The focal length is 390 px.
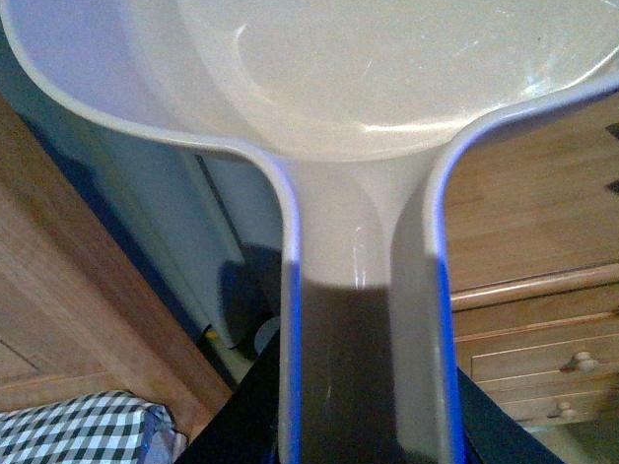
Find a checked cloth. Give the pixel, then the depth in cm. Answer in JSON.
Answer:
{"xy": [79, 434], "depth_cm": 41.6}

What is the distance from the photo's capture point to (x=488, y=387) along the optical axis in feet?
1.826

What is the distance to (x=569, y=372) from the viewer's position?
1.751 feet

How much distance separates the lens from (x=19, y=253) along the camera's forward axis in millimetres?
315

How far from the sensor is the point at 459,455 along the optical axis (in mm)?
62

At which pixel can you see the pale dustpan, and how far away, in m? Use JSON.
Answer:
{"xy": [389, 77], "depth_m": 0.151}

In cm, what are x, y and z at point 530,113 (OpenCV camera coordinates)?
(4.0, -2.2, 7.2)

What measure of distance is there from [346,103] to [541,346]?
1.564ft

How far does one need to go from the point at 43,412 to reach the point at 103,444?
0.121 metres

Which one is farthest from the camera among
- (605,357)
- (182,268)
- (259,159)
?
(182,268)

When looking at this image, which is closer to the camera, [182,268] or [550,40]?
[550,40]

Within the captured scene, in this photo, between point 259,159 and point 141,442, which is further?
point 141,442

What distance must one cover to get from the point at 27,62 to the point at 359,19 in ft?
0.369

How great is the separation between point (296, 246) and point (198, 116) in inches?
4.28

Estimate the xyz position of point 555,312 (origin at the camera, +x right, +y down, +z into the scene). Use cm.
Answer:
(28.4, 9.3, 44.9)

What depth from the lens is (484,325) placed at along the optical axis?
0.460m

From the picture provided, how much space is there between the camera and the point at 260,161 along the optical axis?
3.14 inches

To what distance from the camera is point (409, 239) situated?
0.257 feet

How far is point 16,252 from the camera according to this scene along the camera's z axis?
12.37 inches
